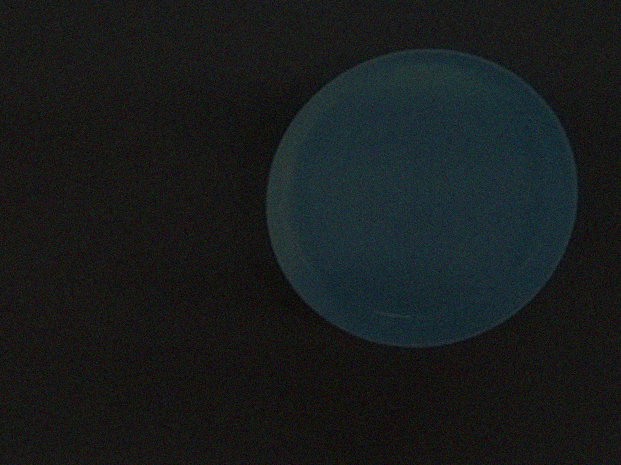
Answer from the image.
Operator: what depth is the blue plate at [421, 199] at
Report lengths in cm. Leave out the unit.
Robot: 45.8
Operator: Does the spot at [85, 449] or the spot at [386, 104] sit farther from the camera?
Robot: spot at [85, 449]
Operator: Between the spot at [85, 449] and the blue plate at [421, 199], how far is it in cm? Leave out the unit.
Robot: 30.9
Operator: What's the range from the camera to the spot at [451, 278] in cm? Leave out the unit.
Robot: 47.3
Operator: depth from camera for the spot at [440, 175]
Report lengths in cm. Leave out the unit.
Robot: 45.3
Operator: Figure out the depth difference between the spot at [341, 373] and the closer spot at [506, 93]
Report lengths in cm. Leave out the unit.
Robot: 7.3
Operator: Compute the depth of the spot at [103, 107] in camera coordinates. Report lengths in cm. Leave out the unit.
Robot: 45.3
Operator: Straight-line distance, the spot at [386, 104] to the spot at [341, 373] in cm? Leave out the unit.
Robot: 18.4
